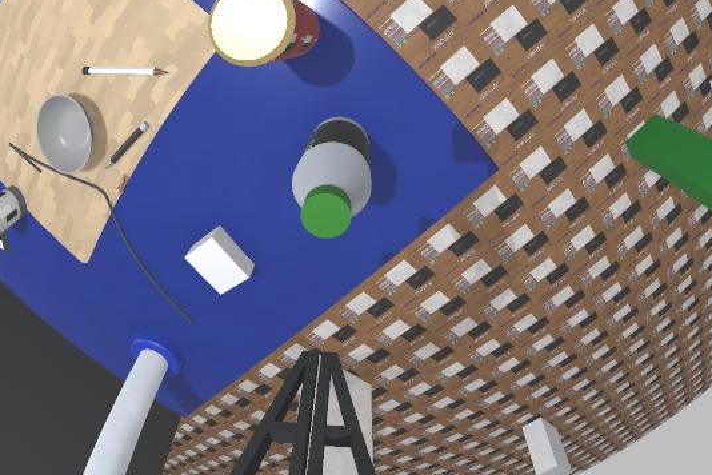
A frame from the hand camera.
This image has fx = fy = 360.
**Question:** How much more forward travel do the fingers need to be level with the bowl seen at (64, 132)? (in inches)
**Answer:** Roughly 10.2in.

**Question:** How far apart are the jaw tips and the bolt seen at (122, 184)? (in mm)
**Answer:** Roughly 375mm.

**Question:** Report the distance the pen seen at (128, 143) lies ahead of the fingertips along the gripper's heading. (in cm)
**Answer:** Roughly 25.8cm.

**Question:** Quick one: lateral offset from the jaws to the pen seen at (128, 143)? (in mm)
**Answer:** 244mm to the left.

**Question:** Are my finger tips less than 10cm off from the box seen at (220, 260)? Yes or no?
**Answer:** No.

